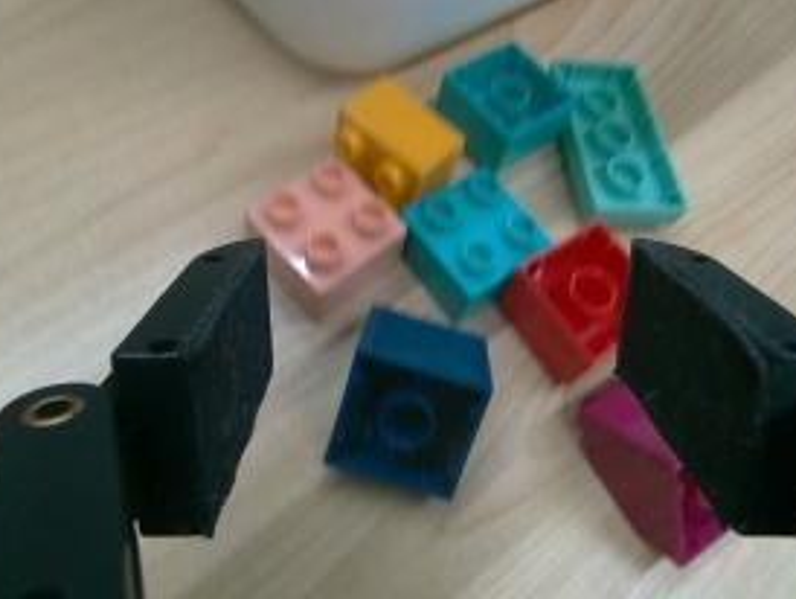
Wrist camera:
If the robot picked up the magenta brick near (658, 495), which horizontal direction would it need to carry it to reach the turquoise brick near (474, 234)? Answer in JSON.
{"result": "left"}
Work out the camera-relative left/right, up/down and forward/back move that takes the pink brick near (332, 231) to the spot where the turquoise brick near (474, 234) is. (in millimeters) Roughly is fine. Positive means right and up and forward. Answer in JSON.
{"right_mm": 38, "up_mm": -1, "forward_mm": 8}
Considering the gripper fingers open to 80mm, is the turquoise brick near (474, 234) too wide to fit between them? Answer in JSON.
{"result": false}
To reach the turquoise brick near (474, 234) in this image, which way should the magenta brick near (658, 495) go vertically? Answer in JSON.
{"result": "up"}
